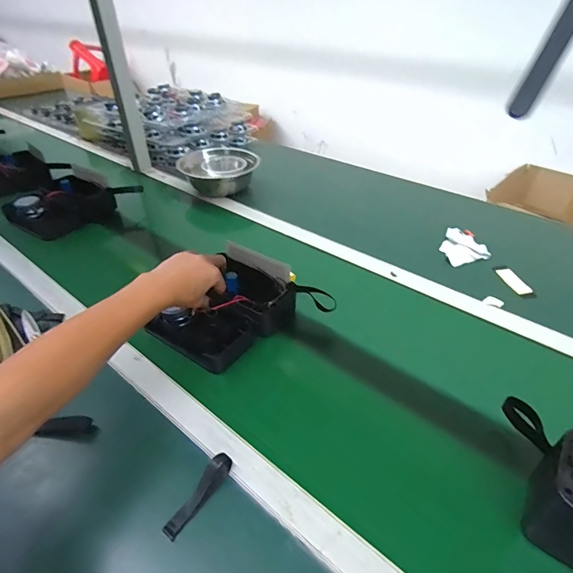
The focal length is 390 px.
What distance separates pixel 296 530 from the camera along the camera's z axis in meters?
0.397

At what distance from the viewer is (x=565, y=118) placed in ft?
6.766

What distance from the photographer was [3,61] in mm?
2000

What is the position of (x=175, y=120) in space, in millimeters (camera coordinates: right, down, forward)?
(-324, -484, 1127)

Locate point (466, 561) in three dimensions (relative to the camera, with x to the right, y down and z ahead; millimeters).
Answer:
(257, 393, 551)

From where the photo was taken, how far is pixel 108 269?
1.051 metres

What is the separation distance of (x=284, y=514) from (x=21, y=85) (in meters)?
2.707

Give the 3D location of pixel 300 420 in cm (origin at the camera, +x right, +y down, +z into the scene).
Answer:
(2.5, 23.6, 68.1)

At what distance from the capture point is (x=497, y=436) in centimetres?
58.0

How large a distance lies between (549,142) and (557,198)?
1.576 feet

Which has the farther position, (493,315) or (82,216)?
(82,216)

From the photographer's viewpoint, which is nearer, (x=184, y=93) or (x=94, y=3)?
(x=94, y=3)

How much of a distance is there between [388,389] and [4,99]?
269.5cm

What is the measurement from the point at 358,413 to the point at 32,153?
3.673 feet

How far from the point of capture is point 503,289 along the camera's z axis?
0.698 m

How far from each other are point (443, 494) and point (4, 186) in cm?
127.5

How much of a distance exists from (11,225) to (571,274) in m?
1.171

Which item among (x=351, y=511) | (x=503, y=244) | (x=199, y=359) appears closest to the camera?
(x=199, y=359)

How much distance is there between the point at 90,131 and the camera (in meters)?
1.308

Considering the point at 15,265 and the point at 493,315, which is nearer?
the point at 493,315

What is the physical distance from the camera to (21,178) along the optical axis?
1058 millimetres

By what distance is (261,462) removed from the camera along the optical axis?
459mm

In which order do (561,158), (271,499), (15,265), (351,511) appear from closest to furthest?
(271,499) → (351,511) → (15,265) → (561,158)
